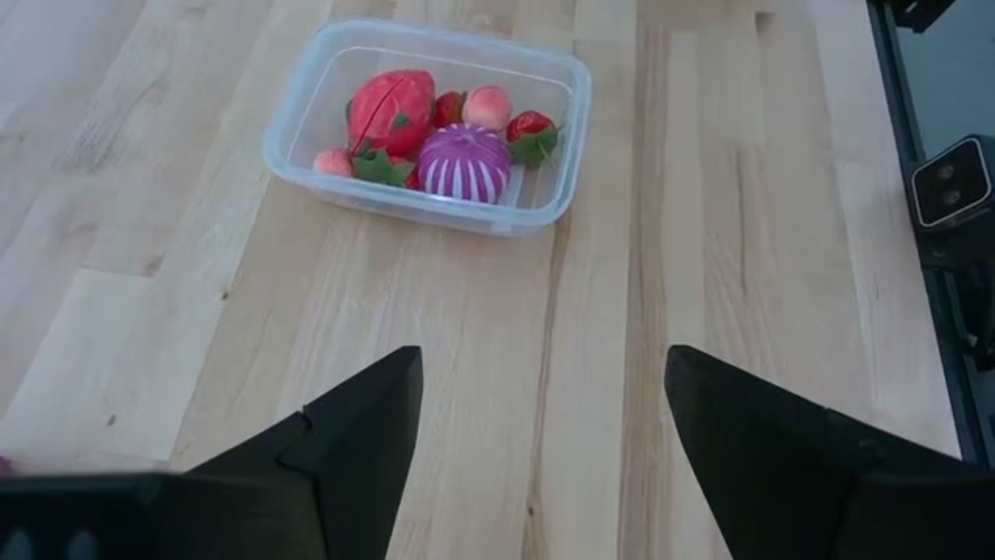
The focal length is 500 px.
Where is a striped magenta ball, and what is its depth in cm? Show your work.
Position in the image: (464, 157)
Endpoints: (421, 153), (509, 169)
Size in the image = √((509 - 421)² + (169 - 153)²) = 89 px
Actual size ≈ 5.2 cm
Distance = focal length × actual size / size in the image = 500 × 5.2 / 89 = 29.2 cm
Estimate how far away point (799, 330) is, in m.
0.29
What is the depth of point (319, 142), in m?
0.31
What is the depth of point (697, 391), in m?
0.09
